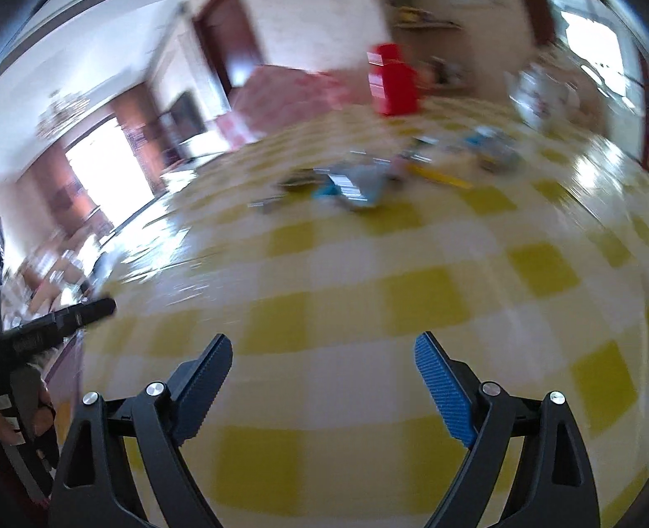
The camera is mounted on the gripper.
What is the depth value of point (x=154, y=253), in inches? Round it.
15 in.

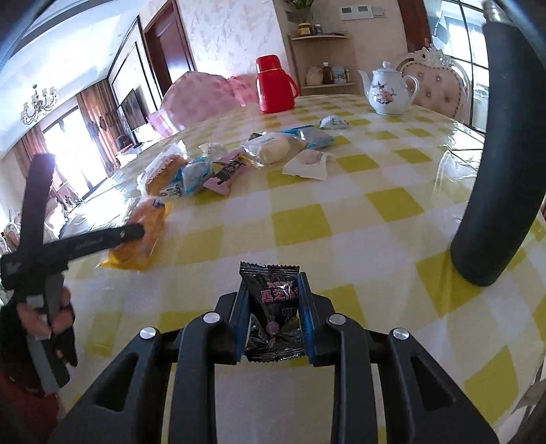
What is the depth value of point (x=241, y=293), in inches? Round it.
4 in.

